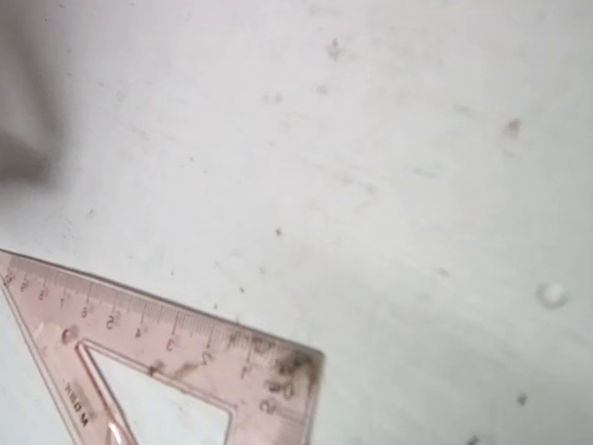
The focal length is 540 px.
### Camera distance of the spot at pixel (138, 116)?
about 128 millimeters

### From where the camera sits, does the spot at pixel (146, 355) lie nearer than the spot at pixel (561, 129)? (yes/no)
no

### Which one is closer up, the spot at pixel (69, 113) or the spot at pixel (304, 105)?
the spot at pixel (304, 105)

